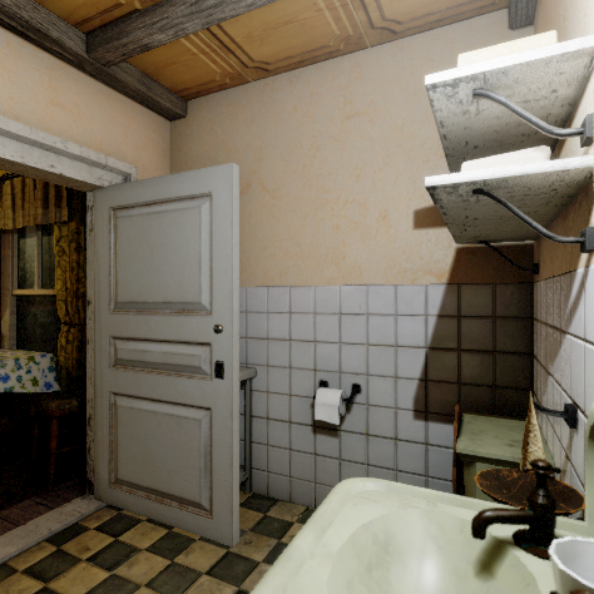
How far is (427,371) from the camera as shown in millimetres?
2364

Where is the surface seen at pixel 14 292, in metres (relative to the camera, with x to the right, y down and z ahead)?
(-3.01, -0.05, 4.08)

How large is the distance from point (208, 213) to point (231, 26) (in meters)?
1.07

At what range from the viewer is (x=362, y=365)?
252 cm

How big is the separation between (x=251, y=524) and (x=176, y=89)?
3.03 m

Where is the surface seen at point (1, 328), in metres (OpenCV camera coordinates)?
(-3.15, 0.34, 4.08)

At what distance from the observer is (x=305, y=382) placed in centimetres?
268

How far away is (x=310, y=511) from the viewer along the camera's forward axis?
2610 millimetres

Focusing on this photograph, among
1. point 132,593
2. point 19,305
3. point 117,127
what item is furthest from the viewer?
point 19,305

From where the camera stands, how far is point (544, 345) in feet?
5.74

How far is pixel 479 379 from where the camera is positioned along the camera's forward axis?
2.26 m

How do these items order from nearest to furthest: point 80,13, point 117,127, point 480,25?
point 80,13 → point 480,25 → point 117,127

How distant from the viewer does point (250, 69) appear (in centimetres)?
269

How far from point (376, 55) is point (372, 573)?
265 cm

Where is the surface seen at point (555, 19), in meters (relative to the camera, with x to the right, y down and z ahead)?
(0.90, -0.98, 1.47)

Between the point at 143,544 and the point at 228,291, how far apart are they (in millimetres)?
1505

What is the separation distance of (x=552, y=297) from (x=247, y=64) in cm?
227

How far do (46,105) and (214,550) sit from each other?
268 centimetres

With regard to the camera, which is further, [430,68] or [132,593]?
[430,68]

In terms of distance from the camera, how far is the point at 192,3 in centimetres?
196

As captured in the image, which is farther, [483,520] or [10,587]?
[10,587]

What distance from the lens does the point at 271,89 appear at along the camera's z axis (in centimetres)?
278

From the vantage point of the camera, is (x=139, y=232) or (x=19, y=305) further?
(x=19, y=305)
